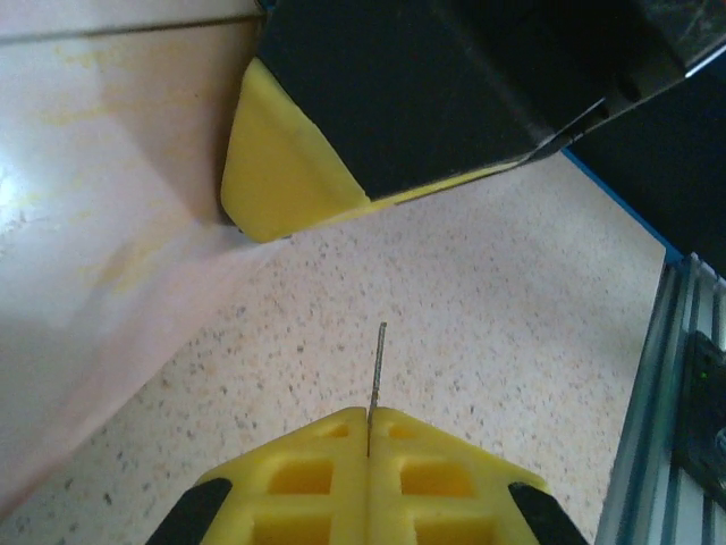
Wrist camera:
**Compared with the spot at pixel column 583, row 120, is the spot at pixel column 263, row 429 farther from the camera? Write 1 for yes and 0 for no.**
1

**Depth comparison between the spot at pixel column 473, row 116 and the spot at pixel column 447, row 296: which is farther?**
The spot at pixel column 447, row 296 is the more distant one.

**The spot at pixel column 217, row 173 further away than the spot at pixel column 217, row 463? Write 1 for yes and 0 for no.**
0

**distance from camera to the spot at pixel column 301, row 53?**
0.079 metres, roughly.

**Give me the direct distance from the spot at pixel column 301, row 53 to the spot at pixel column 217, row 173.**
0.043 metres or so.

